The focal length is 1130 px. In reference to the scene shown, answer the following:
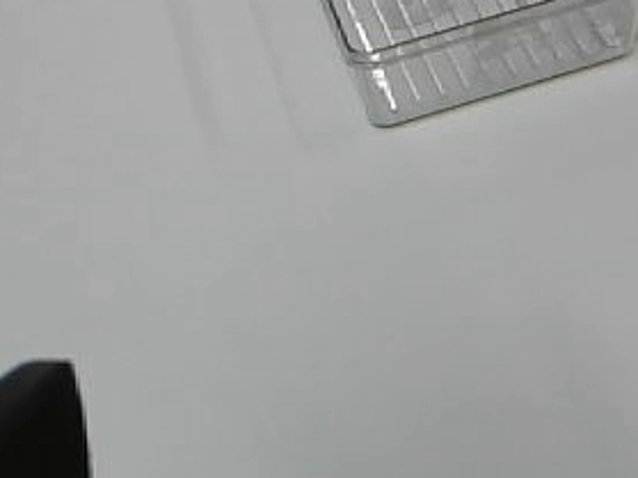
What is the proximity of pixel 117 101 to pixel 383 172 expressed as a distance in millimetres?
126

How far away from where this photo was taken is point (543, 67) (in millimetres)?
468

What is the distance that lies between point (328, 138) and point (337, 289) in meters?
0.076

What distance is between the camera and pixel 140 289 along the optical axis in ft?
1.448

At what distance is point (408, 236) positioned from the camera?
1.435ft

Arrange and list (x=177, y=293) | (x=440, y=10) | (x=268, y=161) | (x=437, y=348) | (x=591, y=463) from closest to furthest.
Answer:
(x=591, y=463) < (x=437, y=348) < (x=177, y=293) < (x=268, y=161) < (x=440, y=10)

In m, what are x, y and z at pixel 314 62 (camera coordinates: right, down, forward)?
(-0.002, -0.078, 0.500)

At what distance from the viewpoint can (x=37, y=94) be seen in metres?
0.511

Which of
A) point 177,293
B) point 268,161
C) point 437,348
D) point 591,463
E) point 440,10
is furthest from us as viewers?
point 440,10

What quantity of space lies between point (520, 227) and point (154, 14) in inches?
8.28

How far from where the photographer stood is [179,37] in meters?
0.521

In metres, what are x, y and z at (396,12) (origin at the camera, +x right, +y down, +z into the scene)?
(0.035, -0.104, 0.513)

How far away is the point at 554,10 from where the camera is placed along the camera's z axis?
439 mm

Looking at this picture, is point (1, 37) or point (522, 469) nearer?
point (522, 469)

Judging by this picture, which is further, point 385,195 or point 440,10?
point 440,10

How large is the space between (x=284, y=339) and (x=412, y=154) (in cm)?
9.7

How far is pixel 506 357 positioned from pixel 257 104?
6.44 inches

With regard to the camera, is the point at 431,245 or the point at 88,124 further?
the point at 88,124

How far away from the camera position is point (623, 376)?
0.390 meters

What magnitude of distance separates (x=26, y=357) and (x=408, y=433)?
144mm

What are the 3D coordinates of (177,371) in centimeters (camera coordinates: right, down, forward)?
(-5.0, 4.7, 41.8)

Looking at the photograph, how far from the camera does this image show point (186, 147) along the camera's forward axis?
1.579ft

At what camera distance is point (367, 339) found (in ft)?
1.358
